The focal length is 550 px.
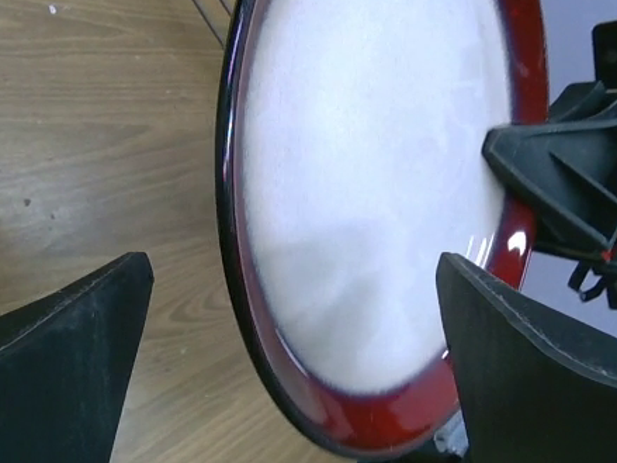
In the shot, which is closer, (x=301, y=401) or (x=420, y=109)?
(x=301, y=401)

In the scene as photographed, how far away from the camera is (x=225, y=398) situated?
41.0cm

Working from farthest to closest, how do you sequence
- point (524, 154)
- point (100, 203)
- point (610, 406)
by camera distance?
point (100, 203) → point (524, 154) → point (610, 406)

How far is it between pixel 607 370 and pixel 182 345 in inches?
13.65

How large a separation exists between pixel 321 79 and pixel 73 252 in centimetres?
24.4

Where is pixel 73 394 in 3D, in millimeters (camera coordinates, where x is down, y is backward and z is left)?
(31, -108, 45)

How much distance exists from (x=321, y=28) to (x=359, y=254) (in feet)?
0.23

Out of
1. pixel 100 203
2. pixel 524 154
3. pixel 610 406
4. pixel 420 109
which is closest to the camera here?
pixel 610 406

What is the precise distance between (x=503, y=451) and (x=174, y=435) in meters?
0.31

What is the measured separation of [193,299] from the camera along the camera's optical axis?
404mm

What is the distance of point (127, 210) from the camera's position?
0.37 metres

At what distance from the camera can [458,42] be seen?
20.8 centimetres

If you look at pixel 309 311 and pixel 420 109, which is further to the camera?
pixel 420 109

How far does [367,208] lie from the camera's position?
17.7cm

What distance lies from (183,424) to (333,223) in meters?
0.27

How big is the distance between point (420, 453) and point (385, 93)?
429 mm

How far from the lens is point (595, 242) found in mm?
254

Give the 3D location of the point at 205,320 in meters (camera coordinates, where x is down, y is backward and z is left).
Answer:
(0.064, -0.408, 0.075)

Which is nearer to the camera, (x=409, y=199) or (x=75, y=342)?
(x=75, y=342)

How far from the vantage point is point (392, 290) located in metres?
0.19

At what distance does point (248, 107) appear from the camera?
0.429ft

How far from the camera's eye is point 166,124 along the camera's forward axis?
0.41 m

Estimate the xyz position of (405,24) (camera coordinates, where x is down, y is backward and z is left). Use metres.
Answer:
(-0.070, -0.181, -0.033)
